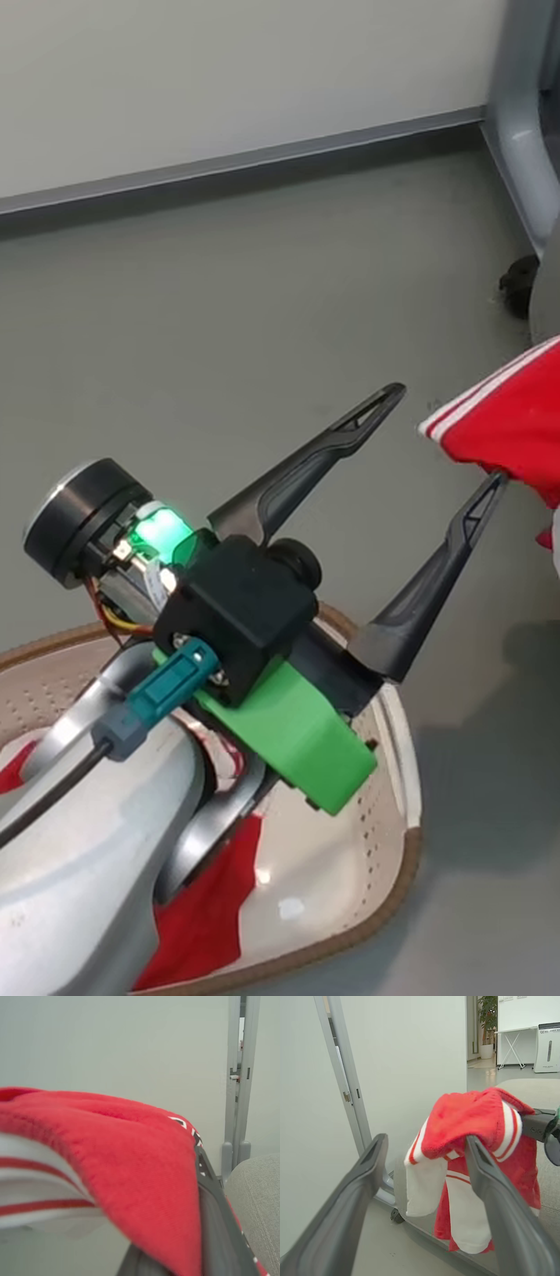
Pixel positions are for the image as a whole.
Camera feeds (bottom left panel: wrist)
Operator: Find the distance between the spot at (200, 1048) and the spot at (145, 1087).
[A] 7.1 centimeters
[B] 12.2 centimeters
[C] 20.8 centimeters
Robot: [C] 20.8 centimeters
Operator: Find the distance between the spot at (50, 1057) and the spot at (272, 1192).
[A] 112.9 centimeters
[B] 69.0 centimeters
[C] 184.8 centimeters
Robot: [B] 69.0 centimeters
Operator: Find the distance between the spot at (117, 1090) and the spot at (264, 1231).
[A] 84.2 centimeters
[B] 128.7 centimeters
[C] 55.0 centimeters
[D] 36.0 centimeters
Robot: [C] 55.0 centimeters
